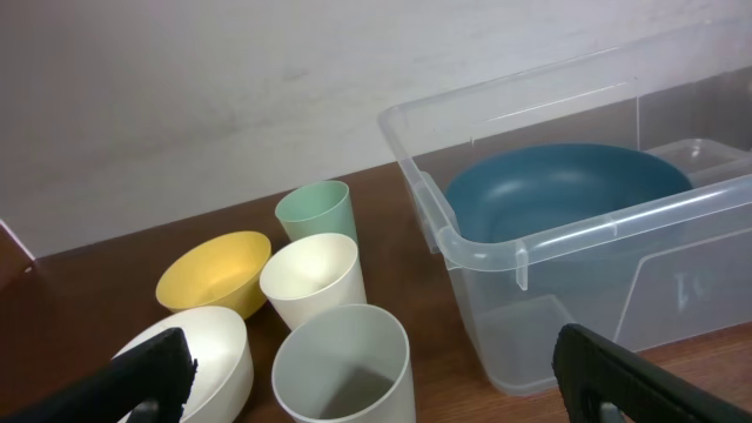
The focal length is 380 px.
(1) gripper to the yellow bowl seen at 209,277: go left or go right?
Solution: Left
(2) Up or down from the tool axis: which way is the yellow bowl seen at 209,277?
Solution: Down
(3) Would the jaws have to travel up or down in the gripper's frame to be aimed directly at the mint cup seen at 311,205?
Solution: Down
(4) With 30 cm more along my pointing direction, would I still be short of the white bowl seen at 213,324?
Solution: Nope
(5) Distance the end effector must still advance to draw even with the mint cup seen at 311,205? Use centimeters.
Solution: About 29 cm
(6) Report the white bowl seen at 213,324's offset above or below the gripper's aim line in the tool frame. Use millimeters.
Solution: Down: 158 mm
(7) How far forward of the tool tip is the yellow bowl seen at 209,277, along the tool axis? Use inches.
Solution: About 11 in
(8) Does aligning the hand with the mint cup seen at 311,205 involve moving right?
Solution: Nope
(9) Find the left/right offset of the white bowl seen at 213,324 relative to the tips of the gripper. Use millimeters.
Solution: Left: 141 mm
